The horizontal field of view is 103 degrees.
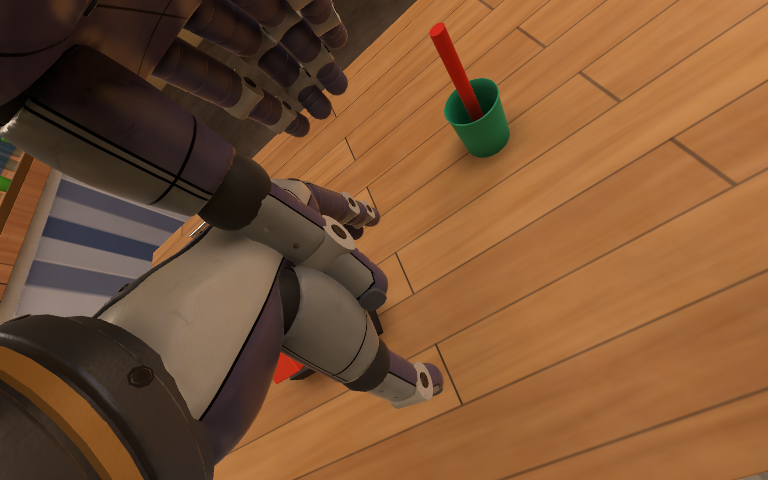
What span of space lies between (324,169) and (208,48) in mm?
4796

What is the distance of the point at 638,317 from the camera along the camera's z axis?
12.81 inches

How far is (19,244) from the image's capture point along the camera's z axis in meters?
1.170

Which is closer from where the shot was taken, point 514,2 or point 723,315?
point 723,315

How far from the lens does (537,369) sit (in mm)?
358

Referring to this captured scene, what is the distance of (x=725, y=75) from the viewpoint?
353 millimetres

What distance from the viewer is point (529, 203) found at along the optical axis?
16.71 inches

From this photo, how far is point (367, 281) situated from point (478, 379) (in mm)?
345

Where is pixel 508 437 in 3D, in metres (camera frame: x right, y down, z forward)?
(0.142, 0.225, 0.352)

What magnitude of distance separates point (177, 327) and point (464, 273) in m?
0.409

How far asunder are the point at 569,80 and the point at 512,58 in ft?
0.367

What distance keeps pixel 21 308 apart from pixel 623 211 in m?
1.782

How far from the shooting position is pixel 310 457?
0.478m

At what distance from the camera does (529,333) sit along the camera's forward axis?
37.4 cm

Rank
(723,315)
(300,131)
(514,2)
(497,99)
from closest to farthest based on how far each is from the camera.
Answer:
(300,131) < (723,315) < (497,99) < (514,2)

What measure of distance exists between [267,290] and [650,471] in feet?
1.302

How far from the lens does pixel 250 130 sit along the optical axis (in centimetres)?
270.6

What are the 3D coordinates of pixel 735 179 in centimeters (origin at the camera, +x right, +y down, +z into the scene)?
(36.3, -6.2, 32.0)

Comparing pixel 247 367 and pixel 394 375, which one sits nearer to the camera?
pixel 247 367

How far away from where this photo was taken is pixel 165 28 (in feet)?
0.309

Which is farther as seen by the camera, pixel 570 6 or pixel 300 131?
pixel 570 6

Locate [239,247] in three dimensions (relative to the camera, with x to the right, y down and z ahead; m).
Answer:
(-0.042, 0.002, 0.090)

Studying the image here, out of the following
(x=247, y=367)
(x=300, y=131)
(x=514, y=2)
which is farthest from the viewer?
(x=514, y=2)
